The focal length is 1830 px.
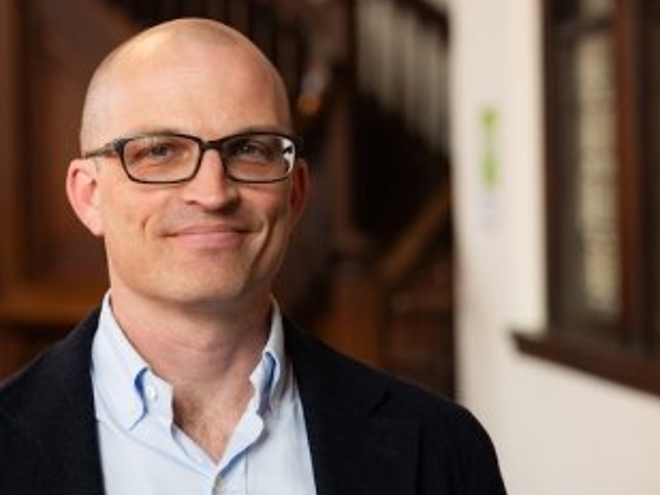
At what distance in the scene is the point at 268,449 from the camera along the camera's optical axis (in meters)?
1.68

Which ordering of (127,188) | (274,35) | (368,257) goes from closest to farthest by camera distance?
1. (127,188)
2. (368,257)
3. (274,35)

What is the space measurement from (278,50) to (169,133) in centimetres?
667

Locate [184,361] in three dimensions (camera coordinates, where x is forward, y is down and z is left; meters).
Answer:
(1.67, 0.11, 0.13)

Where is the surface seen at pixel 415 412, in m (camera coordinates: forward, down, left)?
(1.73, 0.16, -0.08)

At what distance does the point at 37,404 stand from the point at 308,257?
5471mm

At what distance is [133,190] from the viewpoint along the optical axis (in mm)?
1616

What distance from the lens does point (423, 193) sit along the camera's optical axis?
9.15 meters

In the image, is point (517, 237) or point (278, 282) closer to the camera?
point (517, 237)

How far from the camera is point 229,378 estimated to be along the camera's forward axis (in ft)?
5.56

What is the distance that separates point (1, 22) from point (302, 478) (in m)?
6.94

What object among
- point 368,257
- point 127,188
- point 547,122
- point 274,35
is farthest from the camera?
point 274,35

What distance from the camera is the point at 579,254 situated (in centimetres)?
558

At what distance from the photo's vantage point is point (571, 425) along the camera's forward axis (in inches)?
209

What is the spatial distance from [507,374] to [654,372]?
1.33 m

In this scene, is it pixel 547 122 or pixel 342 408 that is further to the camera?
pixel 547 122

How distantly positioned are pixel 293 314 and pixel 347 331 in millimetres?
339

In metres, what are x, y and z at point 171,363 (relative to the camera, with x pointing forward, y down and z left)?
(1.68, 0.11, 0.15)

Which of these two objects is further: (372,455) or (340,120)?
(340,120)

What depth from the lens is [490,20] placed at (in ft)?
19.6

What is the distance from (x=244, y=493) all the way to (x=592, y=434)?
11.8 feet

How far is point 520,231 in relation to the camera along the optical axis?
19.0 feet

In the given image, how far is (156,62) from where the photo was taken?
1609mm
